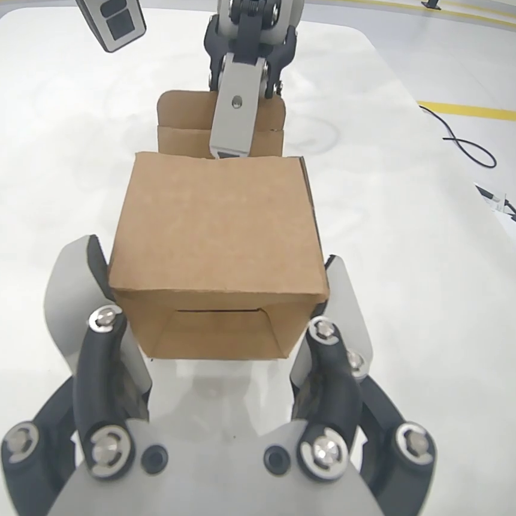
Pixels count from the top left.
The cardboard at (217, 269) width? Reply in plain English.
8 centimetres, roughly.

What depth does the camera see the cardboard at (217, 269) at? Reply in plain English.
10 centimetres or so.

